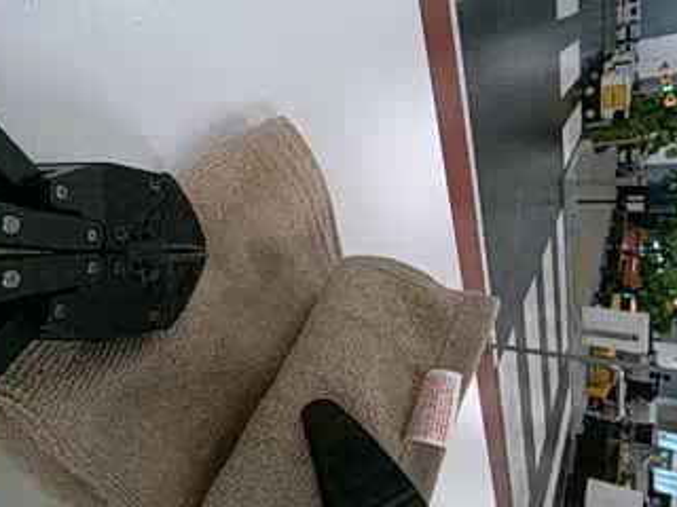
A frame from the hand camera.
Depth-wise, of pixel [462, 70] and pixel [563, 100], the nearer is pixel [462, 70].
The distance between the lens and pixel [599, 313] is 672 centimetres.
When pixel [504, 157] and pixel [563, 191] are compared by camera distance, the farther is pixel [563, 191].
